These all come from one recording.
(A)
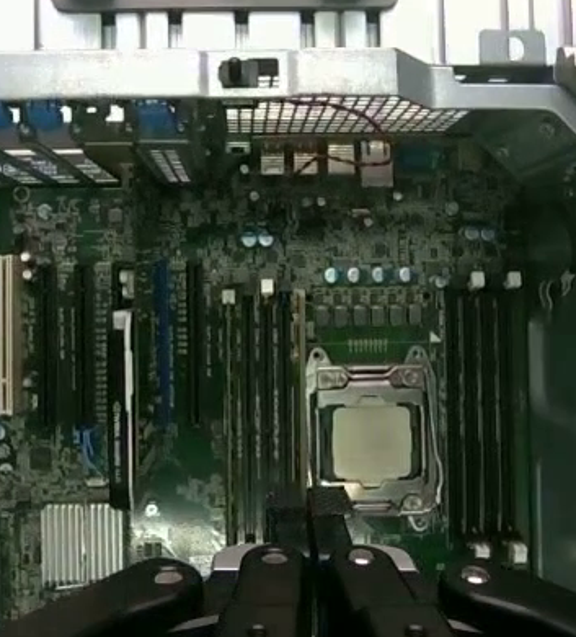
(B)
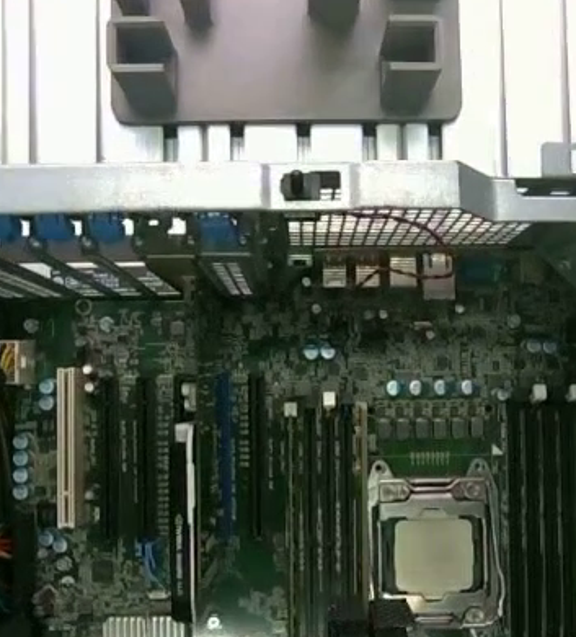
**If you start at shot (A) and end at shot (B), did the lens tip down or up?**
Up

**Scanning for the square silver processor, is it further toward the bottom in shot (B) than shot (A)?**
Yes

